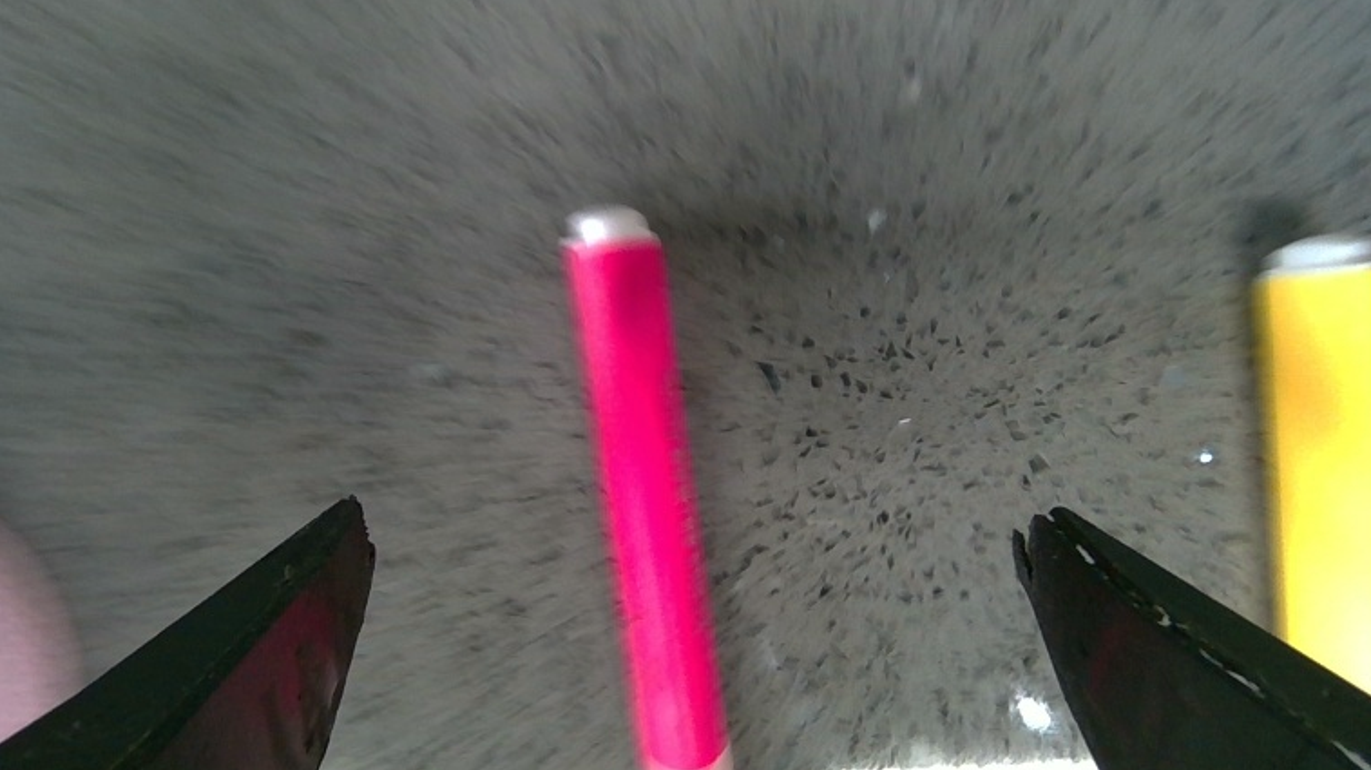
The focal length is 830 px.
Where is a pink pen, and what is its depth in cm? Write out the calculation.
Pixel: (616, 269)
Opposite edges: (604, 500), (692, 487)
Span in the image = √((692 - 604)² + (500 - 487)²) = 89 px
Physical span ≈ 1.5 cm
Distance from the camera = focal length · physical span / span in the image = 830 · 1.5 / 89 = 14.0 cm
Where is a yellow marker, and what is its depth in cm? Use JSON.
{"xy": [1321, 290], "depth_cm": 12.7}
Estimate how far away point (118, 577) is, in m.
0.154
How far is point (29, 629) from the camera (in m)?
0.152
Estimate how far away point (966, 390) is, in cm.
14.4
